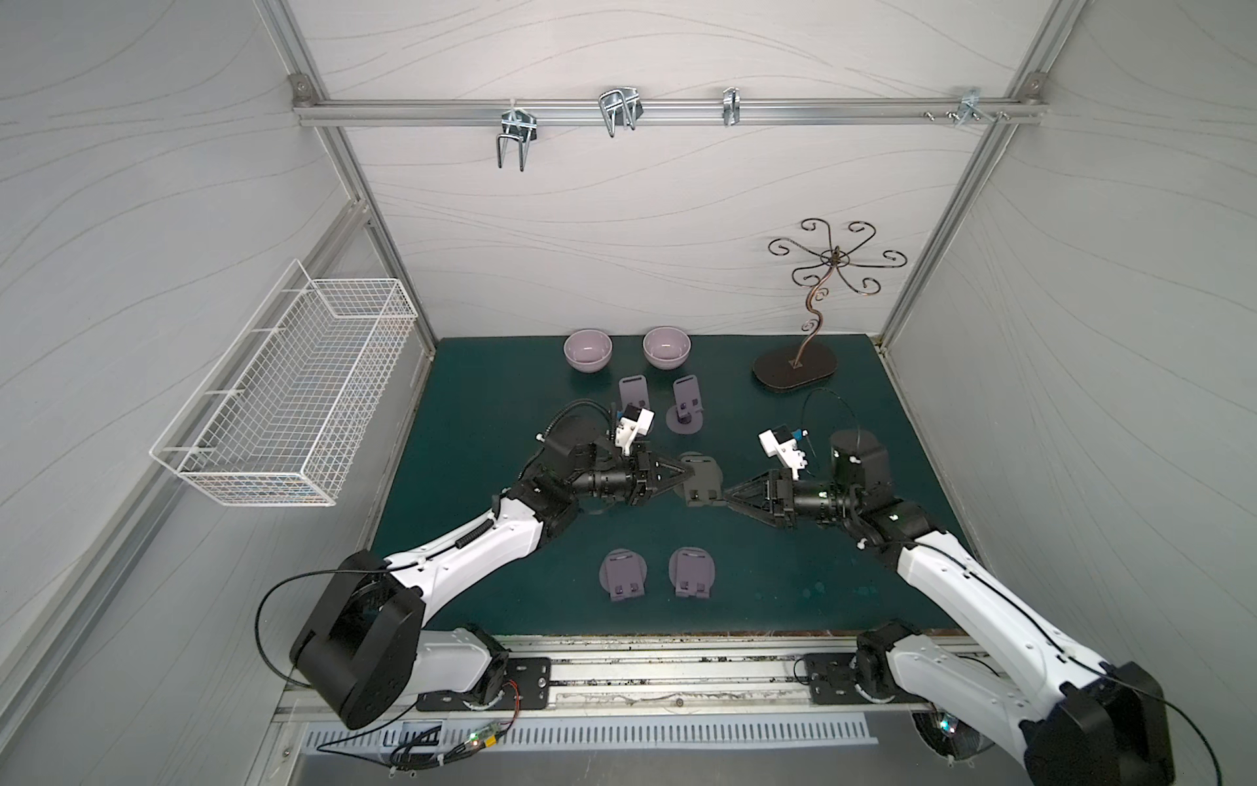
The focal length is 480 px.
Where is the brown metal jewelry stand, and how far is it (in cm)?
(794, 367), 117.2 cm
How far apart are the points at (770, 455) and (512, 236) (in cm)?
71.7
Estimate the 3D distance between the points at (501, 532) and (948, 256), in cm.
106.5
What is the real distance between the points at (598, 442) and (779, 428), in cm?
29.2
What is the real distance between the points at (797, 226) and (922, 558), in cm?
72.1
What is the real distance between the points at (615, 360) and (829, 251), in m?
0.525
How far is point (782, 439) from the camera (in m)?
0.725
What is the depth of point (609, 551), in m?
0.891
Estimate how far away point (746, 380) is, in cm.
118.5
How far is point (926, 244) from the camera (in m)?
1.062
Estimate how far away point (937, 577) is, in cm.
52.2
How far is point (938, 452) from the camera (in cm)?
108.4
